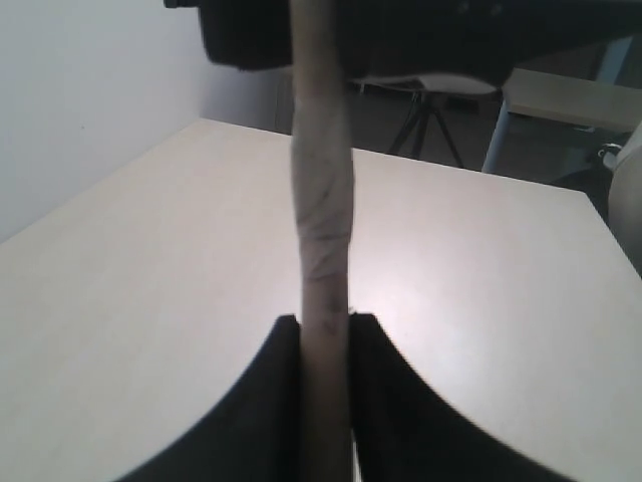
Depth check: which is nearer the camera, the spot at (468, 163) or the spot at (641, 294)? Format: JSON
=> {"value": "spot at (641, 294)"}
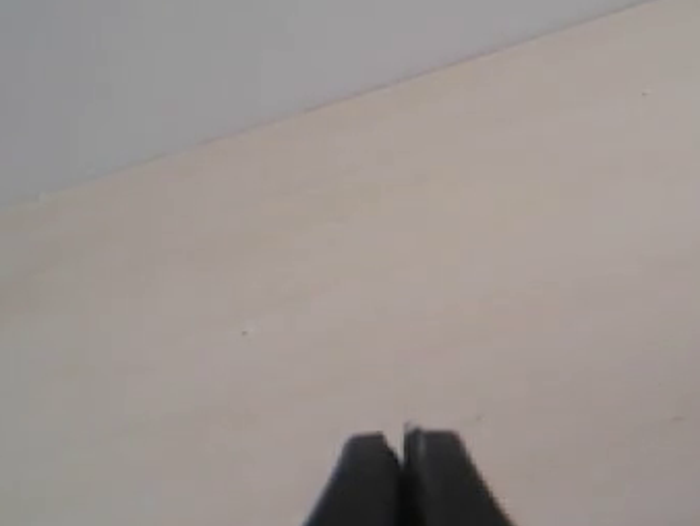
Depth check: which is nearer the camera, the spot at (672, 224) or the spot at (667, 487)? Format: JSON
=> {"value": "spot at (667, 487)"}
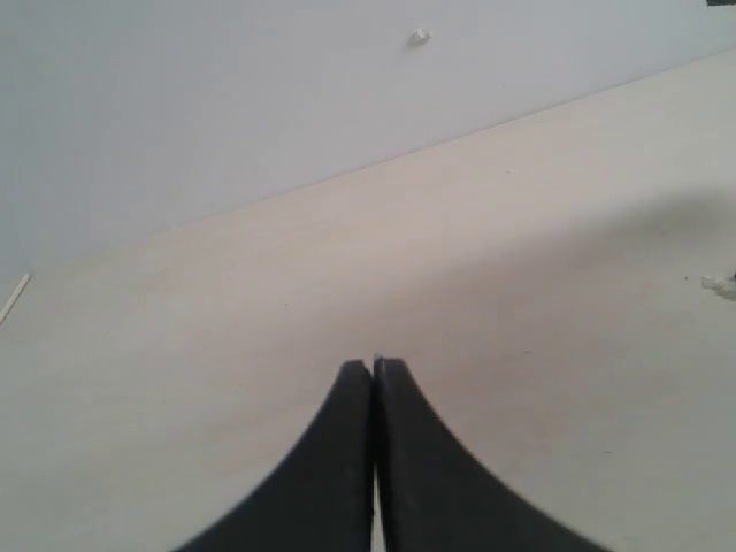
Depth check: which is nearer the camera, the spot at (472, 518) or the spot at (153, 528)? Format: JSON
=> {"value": "spot at (472, 518)"}
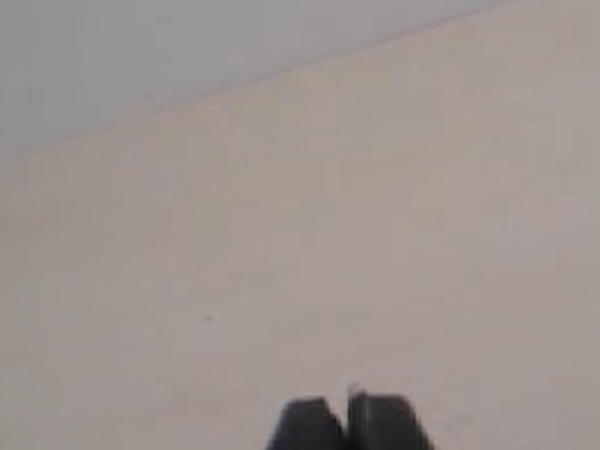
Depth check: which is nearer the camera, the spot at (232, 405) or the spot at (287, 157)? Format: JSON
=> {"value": "spot at (232, 405)"}
